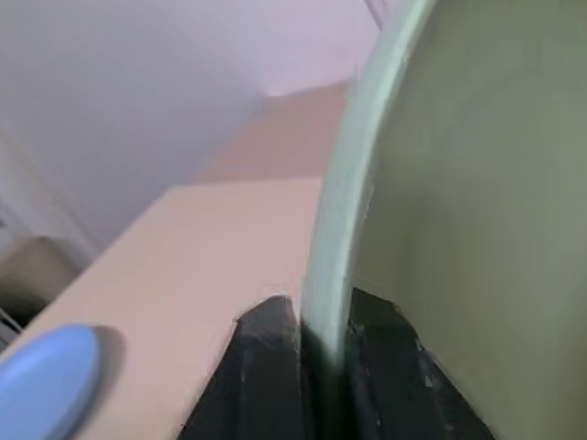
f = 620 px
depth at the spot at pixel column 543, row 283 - 142 mm
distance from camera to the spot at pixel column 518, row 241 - 137 mm
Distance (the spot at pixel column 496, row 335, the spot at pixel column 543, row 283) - 22 mm
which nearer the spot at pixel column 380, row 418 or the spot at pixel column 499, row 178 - the spot at pixel column 380, row 418
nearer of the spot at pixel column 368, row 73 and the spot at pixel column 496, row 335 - the spot at pixel column 368, row 73
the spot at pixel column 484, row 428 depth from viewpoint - 65 mm
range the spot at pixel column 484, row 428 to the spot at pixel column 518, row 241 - 79 mm
